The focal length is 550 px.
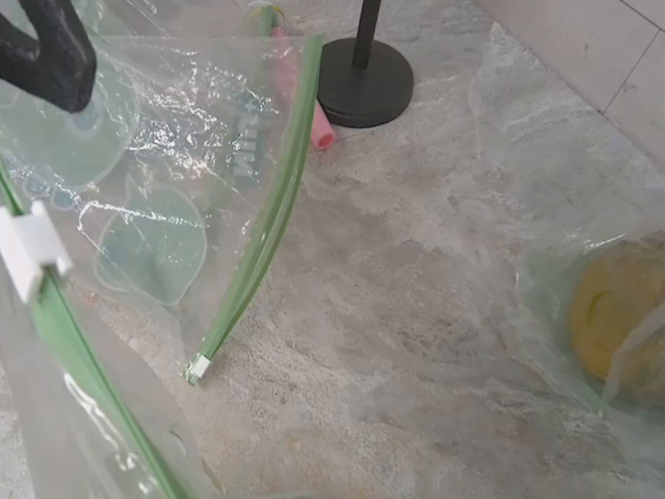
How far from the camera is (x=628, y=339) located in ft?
1.22

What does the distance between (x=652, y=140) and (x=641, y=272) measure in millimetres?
263

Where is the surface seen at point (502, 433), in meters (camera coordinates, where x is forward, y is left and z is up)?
(0.430, -0.120, -0.129)

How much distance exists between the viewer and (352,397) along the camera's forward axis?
0.43m

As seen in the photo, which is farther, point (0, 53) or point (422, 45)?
point (422, 45)

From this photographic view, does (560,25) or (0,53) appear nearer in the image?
(0,53)

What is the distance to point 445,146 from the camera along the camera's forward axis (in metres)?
0.59

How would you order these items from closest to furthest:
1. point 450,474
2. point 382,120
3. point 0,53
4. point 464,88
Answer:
point 0,53, point 450,474, point 382,120, point 464,88

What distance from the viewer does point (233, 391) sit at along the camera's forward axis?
0.42m

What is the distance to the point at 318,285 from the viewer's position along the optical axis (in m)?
0.48

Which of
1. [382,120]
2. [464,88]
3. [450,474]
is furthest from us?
[464,88]

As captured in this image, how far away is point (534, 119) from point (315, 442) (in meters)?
0.39

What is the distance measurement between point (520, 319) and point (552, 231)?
96mm

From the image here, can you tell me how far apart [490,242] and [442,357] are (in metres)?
0.12

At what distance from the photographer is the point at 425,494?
0.40 metres

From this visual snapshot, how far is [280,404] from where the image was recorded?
41.8cm

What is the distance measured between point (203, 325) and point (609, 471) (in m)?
0.31

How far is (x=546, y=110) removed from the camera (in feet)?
2.08

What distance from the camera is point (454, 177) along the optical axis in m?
0.57

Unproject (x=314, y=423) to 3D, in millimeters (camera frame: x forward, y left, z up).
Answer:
(413, 16, -124)

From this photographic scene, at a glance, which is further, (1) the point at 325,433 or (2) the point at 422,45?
(2) the point at 422,45

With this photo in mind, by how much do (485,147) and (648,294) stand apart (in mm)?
255

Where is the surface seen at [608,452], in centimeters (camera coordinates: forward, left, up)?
(43.4, -19.3, -14.0)
